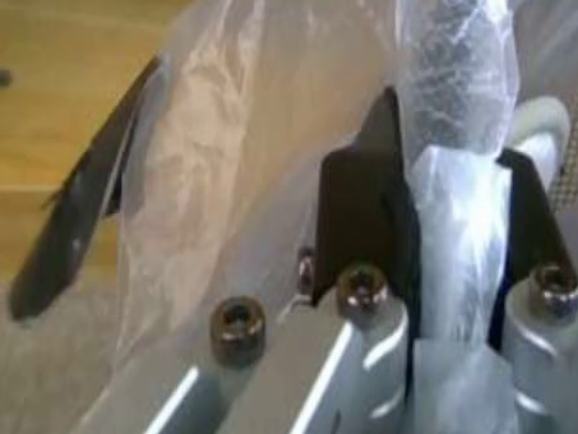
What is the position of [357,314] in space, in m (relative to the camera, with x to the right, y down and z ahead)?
(0.011, 0.011, 0.095)

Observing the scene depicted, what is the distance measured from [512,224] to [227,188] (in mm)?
72

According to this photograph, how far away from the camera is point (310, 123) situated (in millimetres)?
142

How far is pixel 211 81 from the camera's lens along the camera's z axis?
0.511 ft

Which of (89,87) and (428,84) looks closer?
(428,84)

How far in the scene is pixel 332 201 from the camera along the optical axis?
11.0 cm

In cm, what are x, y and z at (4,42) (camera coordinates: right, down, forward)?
(-19.9, -9.4, 45.4)

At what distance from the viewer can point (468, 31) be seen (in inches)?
4.13

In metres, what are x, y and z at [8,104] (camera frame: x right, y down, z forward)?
(-0.187, -0.058, 0.434)

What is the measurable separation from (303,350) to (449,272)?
29 mm

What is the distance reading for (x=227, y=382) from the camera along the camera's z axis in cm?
9.3

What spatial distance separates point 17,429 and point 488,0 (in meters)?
0.417

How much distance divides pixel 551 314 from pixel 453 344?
16mm

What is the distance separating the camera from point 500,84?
106 millimetres

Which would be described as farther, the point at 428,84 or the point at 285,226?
the point at 285,226

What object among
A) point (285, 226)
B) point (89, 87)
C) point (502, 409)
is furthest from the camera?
point (89, 87)

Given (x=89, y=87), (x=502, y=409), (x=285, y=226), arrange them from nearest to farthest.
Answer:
(x=502, y=409), (x=285, y=226), (x=89, y=87)

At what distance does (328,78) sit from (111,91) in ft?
1.202

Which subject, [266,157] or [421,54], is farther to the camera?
[266,157]

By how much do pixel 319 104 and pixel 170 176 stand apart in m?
0.043

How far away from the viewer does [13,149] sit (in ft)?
1.382

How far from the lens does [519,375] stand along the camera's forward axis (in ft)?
0.317

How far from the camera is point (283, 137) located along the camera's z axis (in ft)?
0.480
